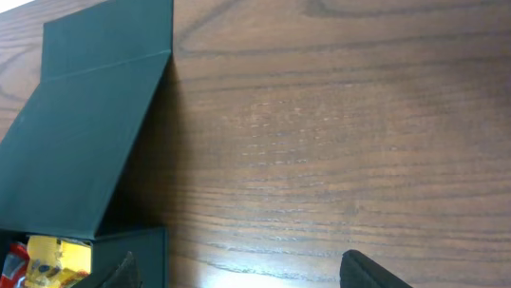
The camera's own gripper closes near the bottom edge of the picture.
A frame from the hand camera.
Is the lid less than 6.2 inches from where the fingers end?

No

